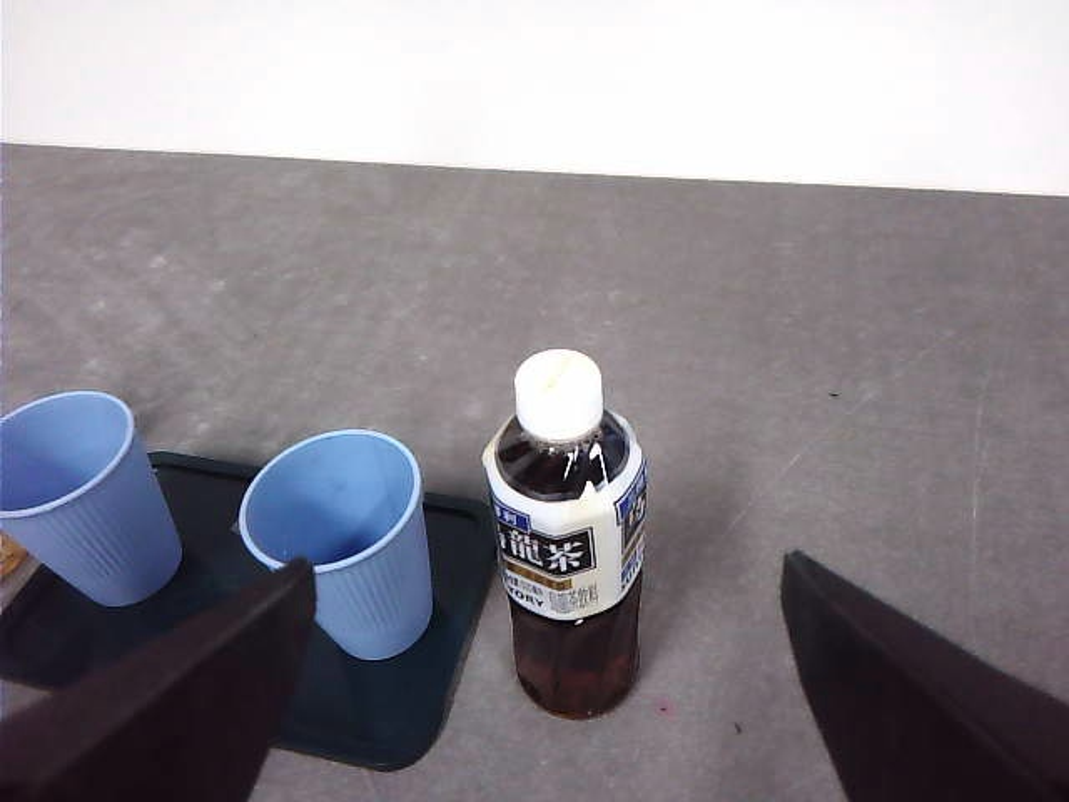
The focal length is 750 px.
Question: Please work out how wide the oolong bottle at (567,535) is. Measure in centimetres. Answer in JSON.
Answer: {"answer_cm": 5.8}

